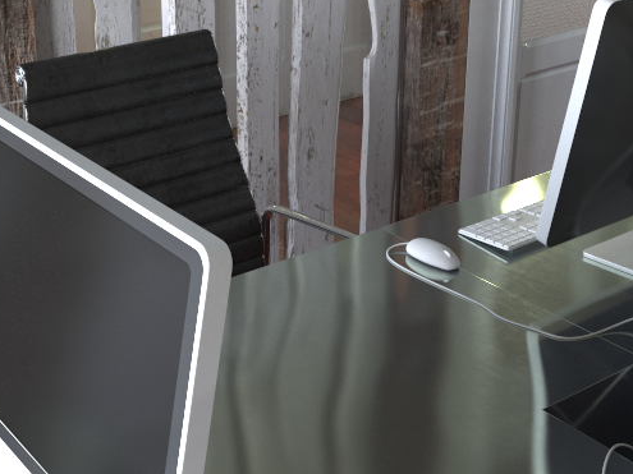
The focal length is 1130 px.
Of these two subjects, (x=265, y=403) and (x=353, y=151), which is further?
(x=353, y=151)

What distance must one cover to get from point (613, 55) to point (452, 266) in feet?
1.46

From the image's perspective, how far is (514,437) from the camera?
59.0 inches

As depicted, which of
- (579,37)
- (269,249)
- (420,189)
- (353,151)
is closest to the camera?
(269,249)

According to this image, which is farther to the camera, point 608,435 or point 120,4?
point 120,4

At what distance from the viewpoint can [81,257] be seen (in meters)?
1.02

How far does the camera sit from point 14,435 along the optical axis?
116cm

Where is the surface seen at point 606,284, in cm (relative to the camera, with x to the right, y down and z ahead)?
(46, 7, 189)

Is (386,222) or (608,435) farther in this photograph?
(386,222)

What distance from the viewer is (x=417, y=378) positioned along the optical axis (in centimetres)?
162

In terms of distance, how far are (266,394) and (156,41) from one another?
0.85 metres

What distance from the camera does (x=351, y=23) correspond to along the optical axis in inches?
194

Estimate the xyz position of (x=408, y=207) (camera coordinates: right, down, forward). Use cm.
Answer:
(25, -8, 321)

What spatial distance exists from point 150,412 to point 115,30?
1.63 m

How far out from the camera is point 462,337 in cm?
172

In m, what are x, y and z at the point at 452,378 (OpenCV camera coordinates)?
(0.18, 0.19, 1.62)

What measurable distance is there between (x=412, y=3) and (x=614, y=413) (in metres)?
1.56

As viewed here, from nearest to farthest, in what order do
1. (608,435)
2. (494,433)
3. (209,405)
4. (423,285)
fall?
(209,405), (494,433), (608,435), (423,285)

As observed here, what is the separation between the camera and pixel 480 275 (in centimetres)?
191

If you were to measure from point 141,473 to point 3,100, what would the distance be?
1472 millimetres

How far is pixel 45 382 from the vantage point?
110 centimetres

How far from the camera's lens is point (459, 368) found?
1644 millimetres

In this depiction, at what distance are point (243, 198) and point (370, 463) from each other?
941 millimetres
